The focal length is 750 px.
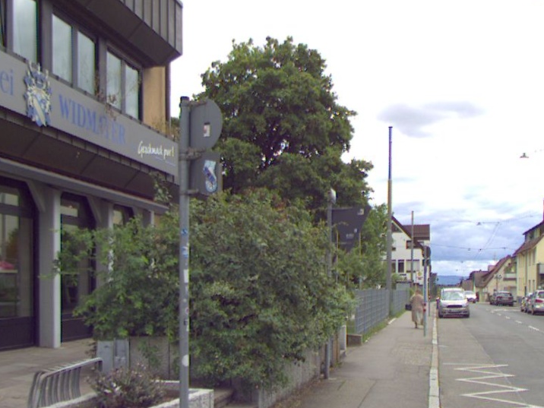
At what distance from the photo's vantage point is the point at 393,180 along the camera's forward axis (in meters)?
42.6

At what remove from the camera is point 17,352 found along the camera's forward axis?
9.94m

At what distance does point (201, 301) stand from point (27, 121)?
343 centimetres

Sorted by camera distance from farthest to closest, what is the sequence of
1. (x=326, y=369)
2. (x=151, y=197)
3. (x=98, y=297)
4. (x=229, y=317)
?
(x=151, y=197), (x=326, y=369), (x=98, y=297), (x=229, y=317)

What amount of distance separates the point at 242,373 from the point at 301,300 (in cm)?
260

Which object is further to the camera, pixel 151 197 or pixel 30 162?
pixel 151 197

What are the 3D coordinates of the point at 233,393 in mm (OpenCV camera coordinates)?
(-446, 2097, 8474)

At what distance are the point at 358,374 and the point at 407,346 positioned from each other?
21.4 ft

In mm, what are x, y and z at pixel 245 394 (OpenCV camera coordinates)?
(-318, 2141, 8631)

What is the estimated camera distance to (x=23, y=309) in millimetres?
11429

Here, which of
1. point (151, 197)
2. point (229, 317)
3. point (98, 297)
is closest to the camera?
point (229, 317)

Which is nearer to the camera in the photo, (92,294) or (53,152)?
(92,294)

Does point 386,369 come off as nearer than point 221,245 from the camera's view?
No

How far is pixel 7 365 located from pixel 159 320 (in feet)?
6.34

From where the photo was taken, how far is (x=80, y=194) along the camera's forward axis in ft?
42.5

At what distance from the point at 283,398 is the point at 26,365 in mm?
3339

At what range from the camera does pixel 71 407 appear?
5.71 metres

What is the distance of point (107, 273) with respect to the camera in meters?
9.23

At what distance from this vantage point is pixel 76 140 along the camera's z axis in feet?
37.3

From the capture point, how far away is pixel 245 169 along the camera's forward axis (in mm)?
26680

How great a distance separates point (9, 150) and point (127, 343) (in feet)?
10.6

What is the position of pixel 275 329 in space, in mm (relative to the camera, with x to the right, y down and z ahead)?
(29, 1427, 8842)

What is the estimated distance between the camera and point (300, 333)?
9.56 m
